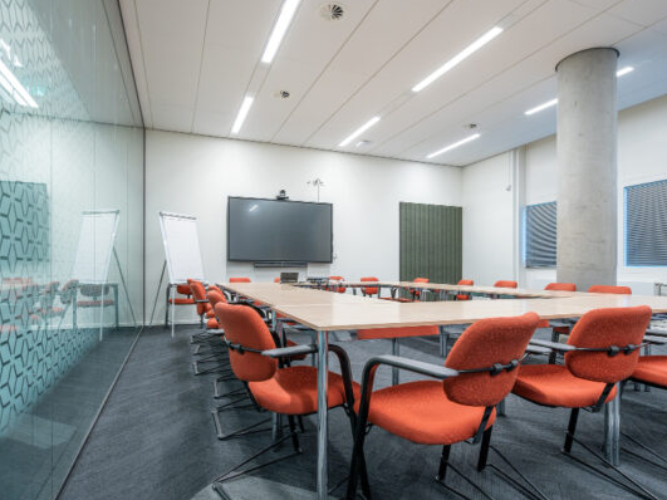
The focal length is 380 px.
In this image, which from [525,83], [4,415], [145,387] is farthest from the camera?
[525,83]

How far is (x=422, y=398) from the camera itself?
1.54m

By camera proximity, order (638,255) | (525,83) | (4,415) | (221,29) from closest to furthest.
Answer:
(4,415) → (221,29) → (525,83) → (638,255)

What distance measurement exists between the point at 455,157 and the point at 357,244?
2.88 meters

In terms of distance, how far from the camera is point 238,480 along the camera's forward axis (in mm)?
1781

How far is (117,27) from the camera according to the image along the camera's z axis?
3.49 metres

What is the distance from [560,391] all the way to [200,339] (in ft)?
14.8

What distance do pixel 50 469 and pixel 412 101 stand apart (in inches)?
213

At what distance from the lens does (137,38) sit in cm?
398

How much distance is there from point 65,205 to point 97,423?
1478mm

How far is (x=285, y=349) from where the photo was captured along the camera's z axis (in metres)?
1.46

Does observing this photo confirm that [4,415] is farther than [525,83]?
No

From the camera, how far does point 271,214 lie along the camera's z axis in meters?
7.21

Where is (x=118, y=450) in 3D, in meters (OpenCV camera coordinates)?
(-1.16, 1.08, 2.09)

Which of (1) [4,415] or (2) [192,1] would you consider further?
(2) [192,1]

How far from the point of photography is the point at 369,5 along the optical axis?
3.45 m

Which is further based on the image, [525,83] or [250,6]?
[525,83]

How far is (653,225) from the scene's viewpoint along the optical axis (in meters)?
5.56

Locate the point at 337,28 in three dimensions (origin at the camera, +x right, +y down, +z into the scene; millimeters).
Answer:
(38, -2207, 3764)

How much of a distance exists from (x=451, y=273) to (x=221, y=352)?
5.95 m

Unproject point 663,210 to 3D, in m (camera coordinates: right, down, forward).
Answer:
(4.72, -0.57, 5.43)

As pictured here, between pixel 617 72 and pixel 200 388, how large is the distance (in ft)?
18.7

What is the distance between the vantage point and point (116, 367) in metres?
3.31
